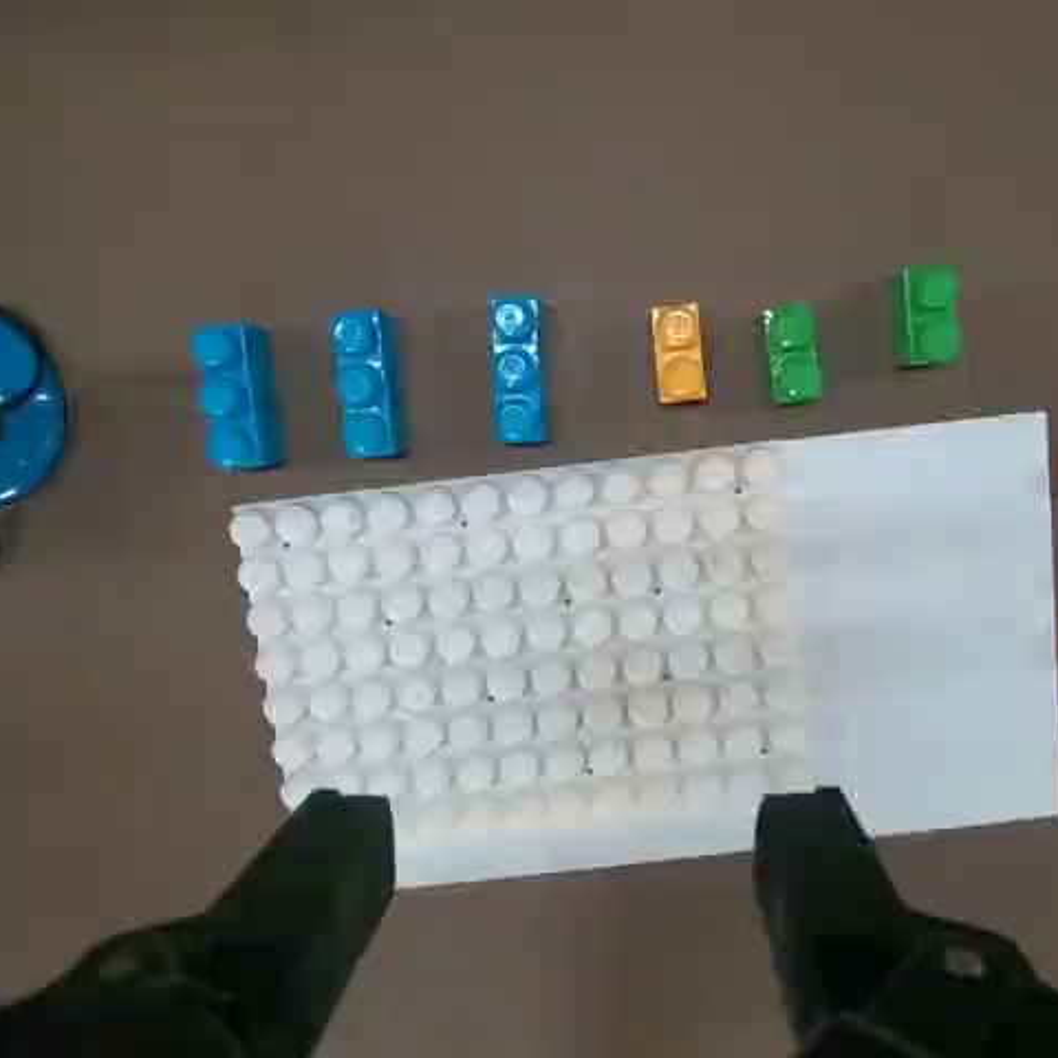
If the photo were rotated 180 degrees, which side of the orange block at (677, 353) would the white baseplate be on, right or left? left
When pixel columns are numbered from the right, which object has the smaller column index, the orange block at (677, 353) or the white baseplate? the white baseplate
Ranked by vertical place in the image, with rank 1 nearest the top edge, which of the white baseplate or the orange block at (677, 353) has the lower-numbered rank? the orange block
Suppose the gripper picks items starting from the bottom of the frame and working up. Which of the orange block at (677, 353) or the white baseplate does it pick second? the orange block
